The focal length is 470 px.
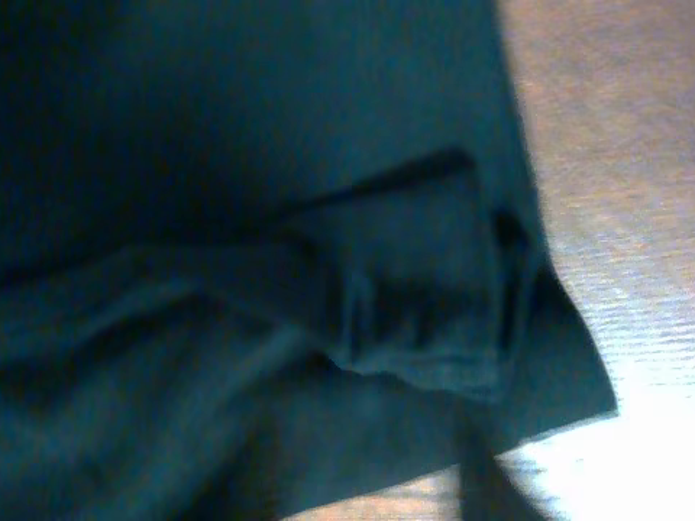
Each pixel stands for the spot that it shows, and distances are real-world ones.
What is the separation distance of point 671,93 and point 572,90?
30mm

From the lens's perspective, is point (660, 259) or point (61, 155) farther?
point (61, 155)

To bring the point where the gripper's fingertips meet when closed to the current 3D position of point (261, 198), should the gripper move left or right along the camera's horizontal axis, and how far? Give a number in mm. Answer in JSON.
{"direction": "left", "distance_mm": 30}

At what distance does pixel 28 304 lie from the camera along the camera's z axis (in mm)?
175

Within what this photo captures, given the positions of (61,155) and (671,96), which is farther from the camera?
(61,155)

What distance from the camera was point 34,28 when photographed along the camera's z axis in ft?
0.554

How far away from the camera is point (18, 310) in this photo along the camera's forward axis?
0.175 metres

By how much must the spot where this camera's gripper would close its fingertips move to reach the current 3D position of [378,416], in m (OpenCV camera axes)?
(0.011, 0.020, 0.069)

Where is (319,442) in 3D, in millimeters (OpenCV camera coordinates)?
(-10, 64, 166)

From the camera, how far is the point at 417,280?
0.158 m

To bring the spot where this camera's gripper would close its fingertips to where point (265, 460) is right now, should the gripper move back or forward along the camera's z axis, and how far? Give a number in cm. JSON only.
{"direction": "back", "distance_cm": 2.4}

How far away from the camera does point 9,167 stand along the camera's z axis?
176mm

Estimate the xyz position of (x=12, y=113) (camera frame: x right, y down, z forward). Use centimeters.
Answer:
(-12.5, -5.5, 17.4)

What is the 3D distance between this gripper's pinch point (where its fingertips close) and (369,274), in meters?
0.072

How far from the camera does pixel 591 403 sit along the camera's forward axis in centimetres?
15.7

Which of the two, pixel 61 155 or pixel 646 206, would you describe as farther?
pixel 61 155

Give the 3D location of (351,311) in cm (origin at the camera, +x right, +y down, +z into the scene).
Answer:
(0.1, 1.7, 15.9)

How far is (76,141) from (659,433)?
229 millimetres

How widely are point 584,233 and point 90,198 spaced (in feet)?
0.572

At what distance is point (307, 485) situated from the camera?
0.552 ft

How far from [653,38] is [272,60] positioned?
123mm

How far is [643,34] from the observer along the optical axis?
0.483ft

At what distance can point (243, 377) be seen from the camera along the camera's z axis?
165mm

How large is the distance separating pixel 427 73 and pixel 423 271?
0.216 ft

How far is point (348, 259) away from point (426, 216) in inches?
1.18
